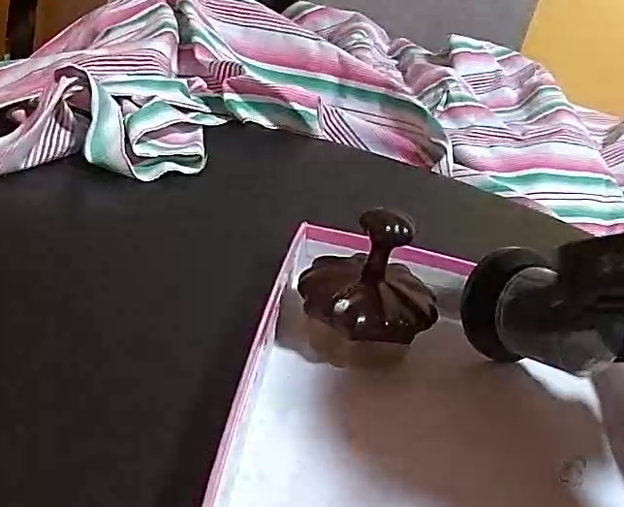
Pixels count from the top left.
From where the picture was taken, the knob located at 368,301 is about 0.251 meters away.
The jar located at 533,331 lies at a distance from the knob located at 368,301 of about 0.070 meters.
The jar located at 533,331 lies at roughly 0.233 meters from the camera.
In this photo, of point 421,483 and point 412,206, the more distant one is point 412,206.
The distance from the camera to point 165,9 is 0.596 meters.
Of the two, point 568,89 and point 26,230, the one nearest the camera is point 26,230.
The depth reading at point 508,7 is 0.925 meters.
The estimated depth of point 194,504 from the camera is 0.188 meters.
